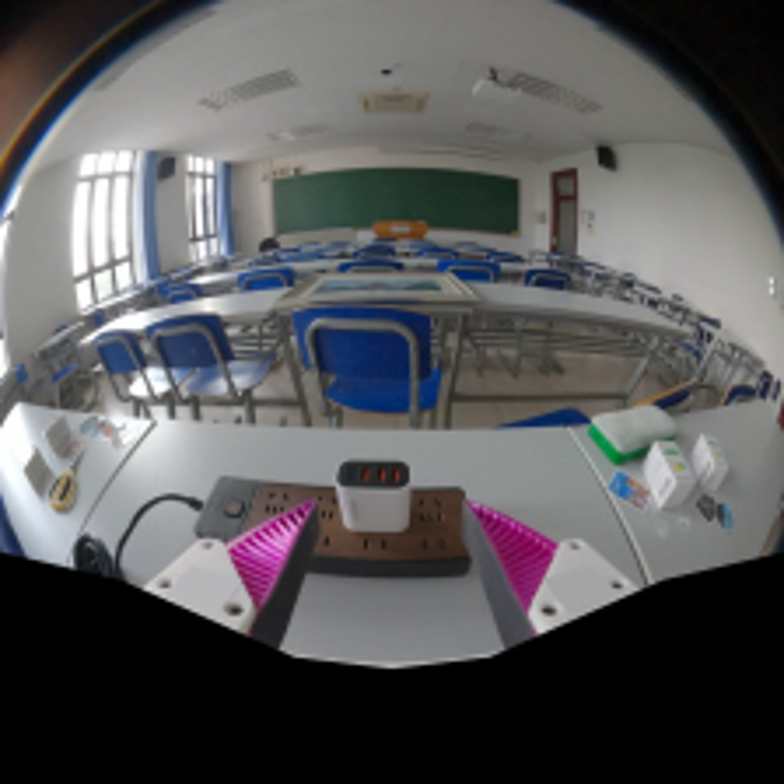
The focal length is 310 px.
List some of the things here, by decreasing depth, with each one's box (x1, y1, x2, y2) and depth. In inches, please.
- green chalkboard: [273, 168, 518, 234], 221.5 in
- blue chair: [238, 266, 294, 290], 65.9 in
- blue chair: [522, 270, 570, 290], 64.1 in
- blue chair: [438, 259, 500, 284], 63.9 in
- blue chair: [164, 284, 203, 304], 60.2 in
- blue chair: [147, 315, 273, 424], 45.7 in
- blue chair: [500, 406, 592, 427], 37.2 in
- blue chair: [294, 308, 441, 427], 32.0 in
- brown power strip: [245, 483, 469, 578], 7.8 in
- white USB charger: [336, 462, 410, 532], 7.3 in

